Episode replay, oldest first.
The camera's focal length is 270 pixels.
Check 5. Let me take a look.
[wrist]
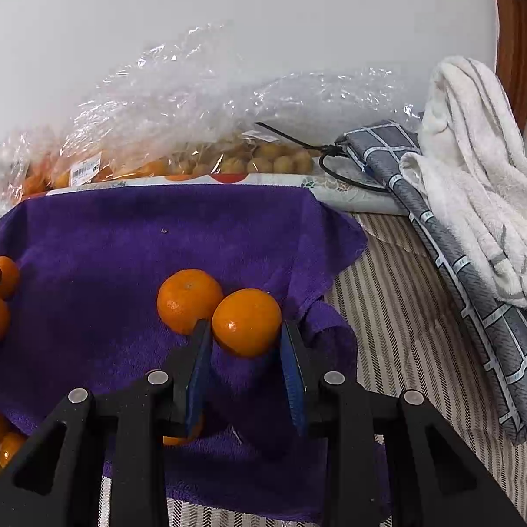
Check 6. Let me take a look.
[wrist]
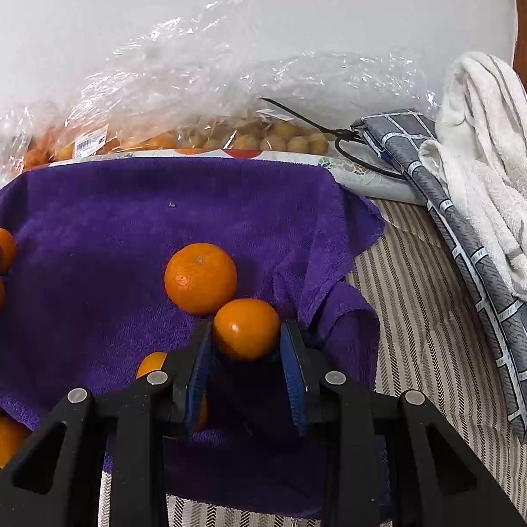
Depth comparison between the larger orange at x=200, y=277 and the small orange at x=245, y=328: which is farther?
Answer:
the larger orange
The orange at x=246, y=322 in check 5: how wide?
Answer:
3.0 centimetres
